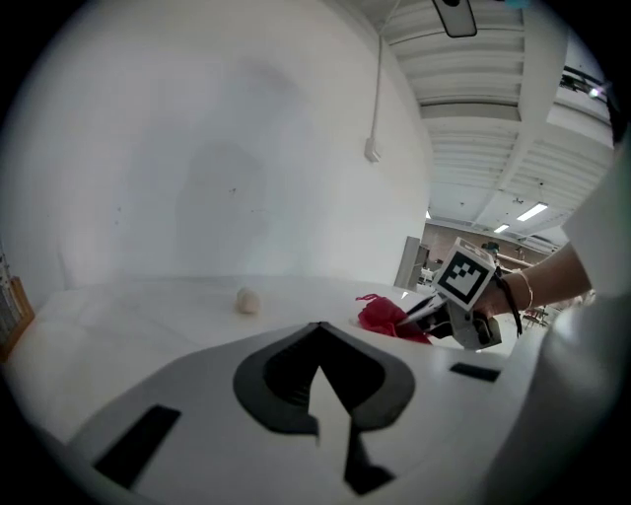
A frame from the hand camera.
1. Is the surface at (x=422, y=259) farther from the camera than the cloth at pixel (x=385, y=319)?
Yep
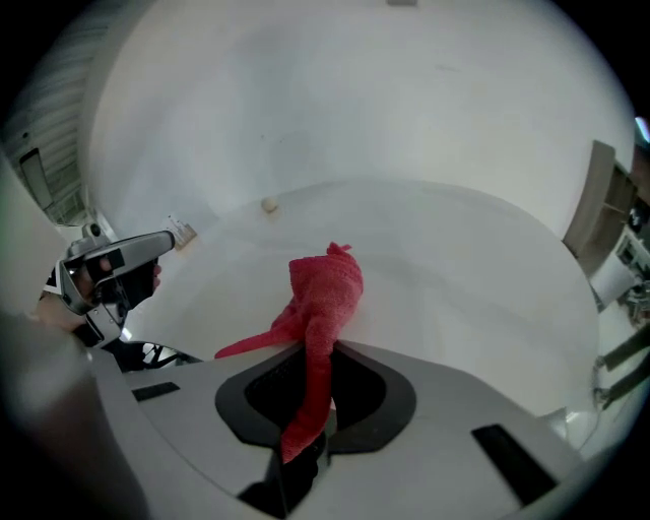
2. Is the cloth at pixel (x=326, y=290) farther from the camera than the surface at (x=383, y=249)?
Nope
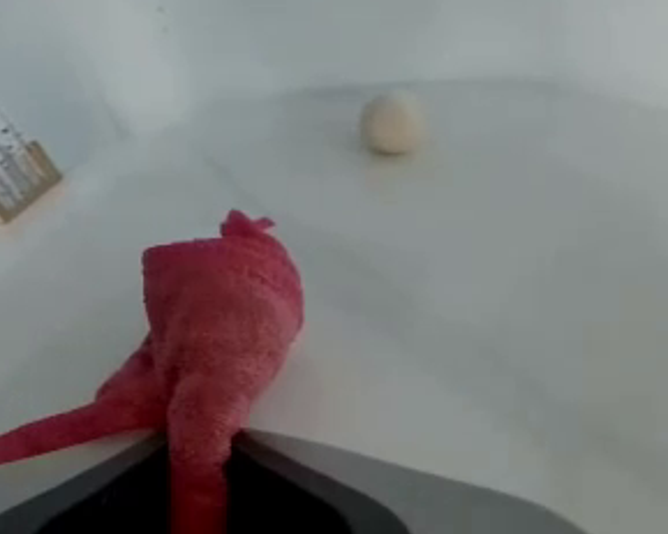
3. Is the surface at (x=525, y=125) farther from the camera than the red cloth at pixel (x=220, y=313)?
Yep
